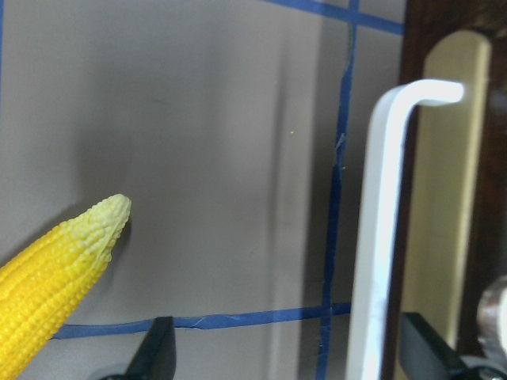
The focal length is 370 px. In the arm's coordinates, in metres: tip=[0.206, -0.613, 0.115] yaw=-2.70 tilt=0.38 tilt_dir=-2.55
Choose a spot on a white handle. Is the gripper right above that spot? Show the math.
White handle: pixel (397, 103)
Going straight down, the gripper lands at: (213, 260)
Gap right in the picture ≈ 0.045 m
Gap up in the picture ≈ 0.094 m
Picture right, in the arm's axes = (cos(yaw), sin(yaw)) = (cos(-2.70), sin(-2.70)) = (-0.904, -0.427)
Picture up, in the arm's axes = (-sin(yaw), cos(yaw)) = (0.427, -0.904)
Move = gap right × picture right + gap up × picture up = 0.045 × (-0.904, -0.427) + 0.094 × (0.427, -0.904) = (-0.001, -0.104) m
Target = tip + move = (0.206, -0.613) + (-0.001, -0.104) = (0.205, -0.717) m
Distance to move = √((-0.001)² + (-0.104)²) = 0.104 m
Lined up (within 0.02 m)? 0.104 ≥ 0.02, so no
